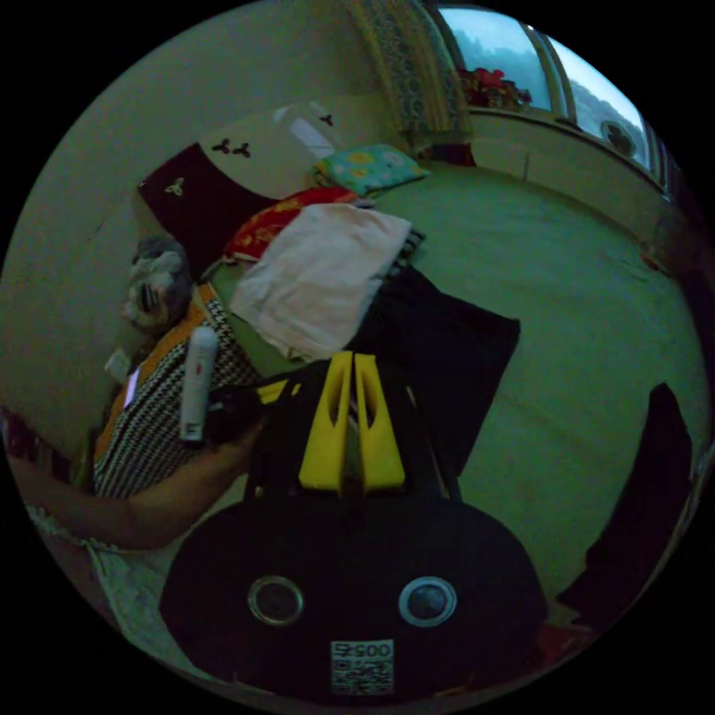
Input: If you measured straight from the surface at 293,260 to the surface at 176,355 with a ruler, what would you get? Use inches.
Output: 23.0
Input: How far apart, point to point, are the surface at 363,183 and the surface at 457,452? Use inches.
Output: 43.5
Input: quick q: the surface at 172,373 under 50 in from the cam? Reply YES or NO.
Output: YES
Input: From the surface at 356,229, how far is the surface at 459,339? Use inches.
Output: 13.4
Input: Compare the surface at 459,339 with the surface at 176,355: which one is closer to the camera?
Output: surface at 459,339
